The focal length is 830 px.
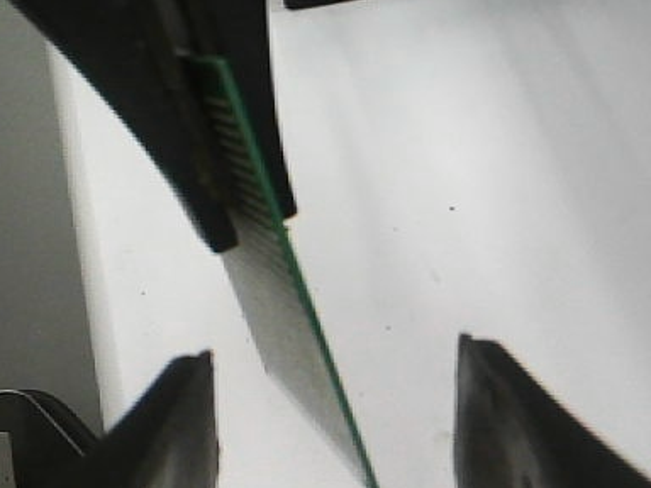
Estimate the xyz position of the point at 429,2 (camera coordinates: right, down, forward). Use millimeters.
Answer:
(49, -112, 382)

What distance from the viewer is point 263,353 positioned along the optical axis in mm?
200

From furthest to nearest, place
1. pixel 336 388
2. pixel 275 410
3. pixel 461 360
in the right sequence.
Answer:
pixel 275 410
pixel 336 388
pixel 461 360

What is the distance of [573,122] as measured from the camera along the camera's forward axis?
357 mm

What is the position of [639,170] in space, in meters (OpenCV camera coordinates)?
(0.131, -0.031, 0.349)

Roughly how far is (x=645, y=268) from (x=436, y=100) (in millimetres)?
108

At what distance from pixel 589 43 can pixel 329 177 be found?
5.49 inches

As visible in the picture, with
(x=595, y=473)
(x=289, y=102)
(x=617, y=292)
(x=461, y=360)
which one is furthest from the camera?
(x=289, y=102)

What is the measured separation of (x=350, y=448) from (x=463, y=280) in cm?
16.5

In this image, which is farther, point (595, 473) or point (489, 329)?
point (489, 329)

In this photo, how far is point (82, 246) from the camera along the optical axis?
0.322 meters

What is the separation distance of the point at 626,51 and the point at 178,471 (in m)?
0.340

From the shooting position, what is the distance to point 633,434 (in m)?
0.301

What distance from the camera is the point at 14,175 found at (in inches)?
46.78

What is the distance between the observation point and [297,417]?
0.977ft

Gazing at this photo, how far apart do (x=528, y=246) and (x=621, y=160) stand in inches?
2.37

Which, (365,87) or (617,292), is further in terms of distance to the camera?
(365,87)

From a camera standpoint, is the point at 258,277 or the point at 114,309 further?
the point at 114,309

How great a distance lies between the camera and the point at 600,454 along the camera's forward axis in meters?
0.085

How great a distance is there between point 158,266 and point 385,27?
0.151 meters

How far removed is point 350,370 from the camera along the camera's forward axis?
0.305 m

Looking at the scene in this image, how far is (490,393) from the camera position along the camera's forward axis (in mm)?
98

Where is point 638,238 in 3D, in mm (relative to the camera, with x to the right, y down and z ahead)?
(124, -3, 335)
